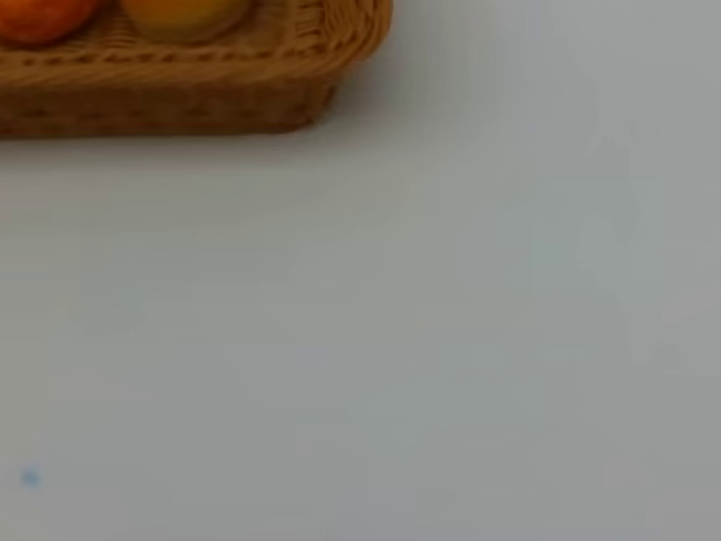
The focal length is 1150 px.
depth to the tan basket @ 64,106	52.4 cm
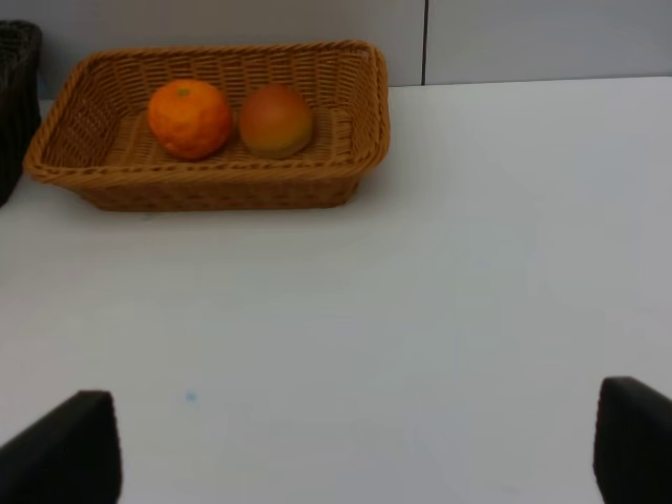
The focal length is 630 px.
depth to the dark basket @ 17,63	56.2 cm
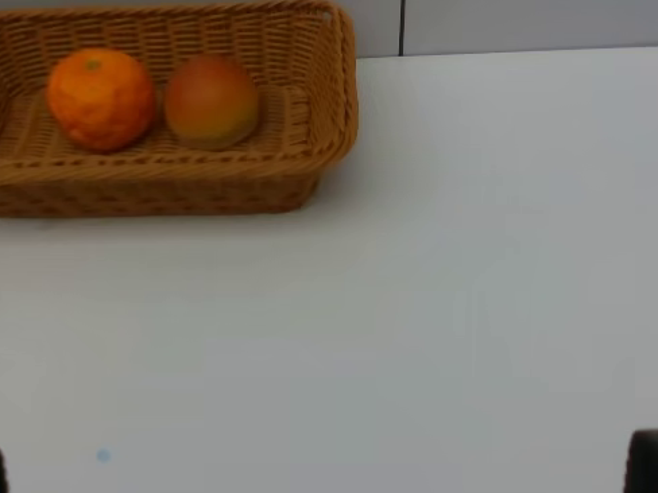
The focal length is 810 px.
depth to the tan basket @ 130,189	52.6 cm
